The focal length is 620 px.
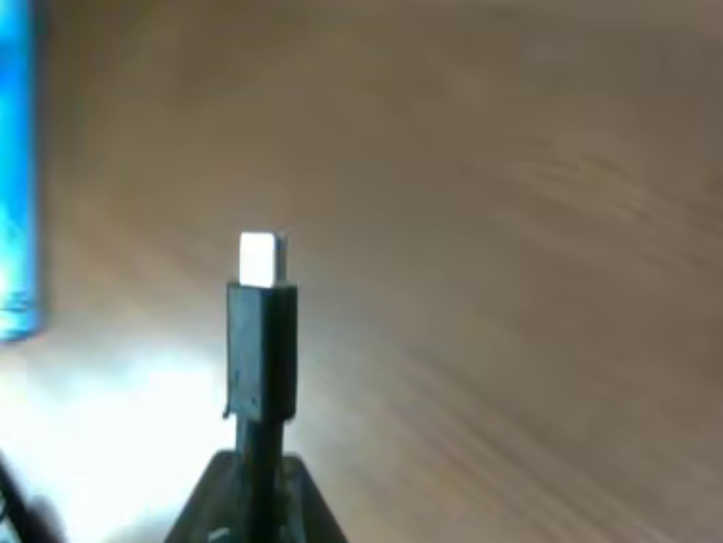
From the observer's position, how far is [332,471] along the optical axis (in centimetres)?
42.7

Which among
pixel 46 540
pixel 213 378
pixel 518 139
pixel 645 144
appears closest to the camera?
pixel 645 144

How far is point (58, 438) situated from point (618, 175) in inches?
21.74

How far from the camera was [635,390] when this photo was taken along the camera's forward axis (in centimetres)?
34.3

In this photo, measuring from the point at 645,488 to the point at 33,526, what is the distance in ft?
1.846

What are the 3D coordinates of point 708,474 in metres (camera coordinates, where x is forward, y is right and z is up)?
(0.321, 0.160, -0.095)

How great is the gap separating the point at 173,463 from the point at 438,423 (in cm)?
24.1

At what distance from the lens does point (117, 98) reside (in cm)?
65.0

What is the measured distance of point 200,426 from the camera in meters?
0.497

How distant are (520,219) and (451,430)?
13.3 cm

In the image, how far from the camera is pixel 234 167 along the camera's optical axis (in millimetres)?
531

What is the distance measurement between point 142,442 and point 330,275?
0.237m

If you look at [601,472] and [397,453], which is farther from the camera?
[397,453]

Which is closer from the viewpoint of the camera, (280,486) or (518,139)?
(280,486)

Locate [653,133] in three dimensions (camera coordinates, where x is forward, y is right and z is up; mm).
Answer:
(360, 155, 75)

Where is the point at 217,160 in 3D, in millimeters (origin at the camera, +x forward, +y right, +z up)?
(543, -129, 100)

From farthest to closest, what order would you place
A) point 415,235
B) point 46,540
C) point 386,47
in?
point 46,540
point 386,47
point 415,235

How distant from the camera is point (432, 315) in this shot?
408mm

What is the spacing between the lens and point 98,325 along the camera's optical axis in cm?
59.6

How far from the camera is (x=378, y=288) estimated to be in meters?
0.432

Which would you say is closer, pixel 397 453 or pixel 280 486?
pixel 280 486

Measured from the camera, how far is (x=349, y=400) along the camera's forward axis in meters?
0.429

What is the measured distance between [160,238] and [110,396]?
0.517 feet
